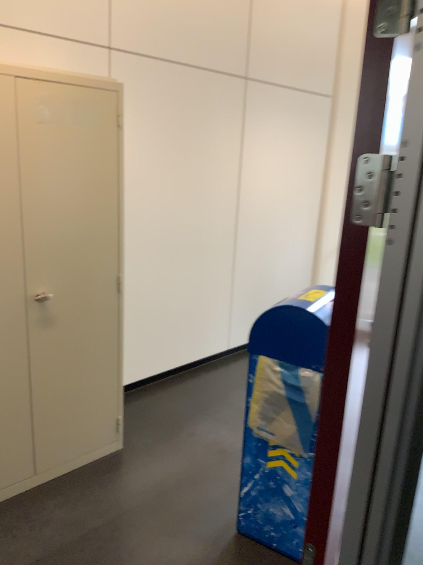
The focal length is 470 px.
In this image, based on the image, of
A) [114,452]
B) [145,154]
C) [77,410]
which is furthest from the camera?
[145,154]

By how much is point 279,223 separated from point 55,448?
249cm

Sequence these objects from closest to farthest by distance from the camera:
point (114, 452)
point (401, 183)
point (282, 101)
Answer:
point (401, 183)
point (114, 452)
point (282, 101)

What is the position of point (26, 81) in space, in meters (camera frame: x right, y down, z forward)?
(-0.74, -0.78, 1.89)

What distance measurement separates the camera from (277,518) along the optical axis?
1.96 m

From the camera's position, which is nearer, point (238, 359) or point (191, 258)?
point (191, 258)

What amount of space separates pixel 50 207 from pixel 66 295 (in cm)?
42

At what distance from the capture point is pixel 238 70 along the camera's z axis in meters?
3.30

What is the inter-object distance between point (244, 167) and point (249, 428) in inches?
85.9

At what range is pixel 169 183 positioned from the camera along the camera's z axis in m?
3.11

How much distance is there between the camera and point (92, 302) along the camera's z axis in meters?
2.33

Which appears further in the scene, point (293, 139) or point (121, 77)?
point (293, 139)

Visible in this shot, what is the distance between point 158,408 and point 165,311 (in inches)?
26.0

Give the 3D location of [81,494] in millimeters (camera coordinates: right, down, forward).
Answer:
(-613, 1033, 2246)

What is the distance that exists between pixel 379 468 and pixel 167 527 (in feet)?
4.94

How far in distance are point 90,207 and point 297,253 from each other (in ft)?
7.90

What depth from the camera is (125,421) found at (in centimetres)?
286

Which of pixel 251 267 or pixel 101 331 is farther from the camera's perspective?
pixel 251 267

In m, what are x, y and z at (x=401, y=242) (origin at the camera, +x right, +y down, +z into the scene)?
(0.31, -0.06, 0.78)

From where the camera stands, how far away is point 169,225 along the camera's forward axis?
3.19m

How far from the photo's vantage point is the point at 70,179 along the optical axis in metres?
2.10

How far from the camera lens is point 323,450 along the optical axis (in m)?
0.96

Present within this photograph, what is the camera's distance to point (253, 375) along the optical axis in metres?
1.89
